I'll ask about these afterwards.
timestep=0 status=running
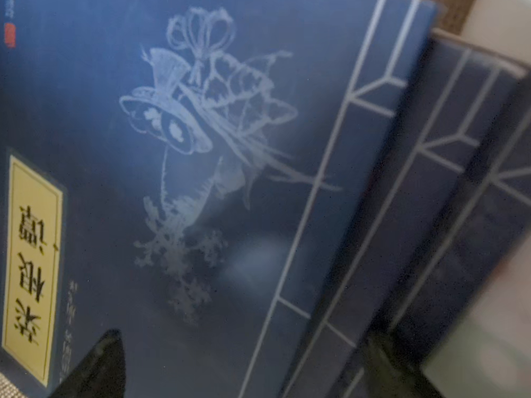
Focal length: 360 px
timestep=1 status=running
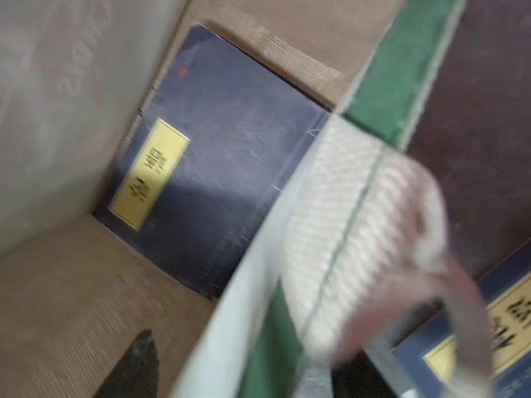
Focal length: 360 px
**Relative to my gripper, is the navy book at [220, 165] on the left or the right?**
left

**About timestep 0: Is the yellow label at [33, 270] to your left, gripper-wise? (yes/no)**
yes

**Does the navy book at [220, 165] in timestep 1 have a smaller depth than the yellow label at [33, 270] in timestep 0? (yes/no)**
no

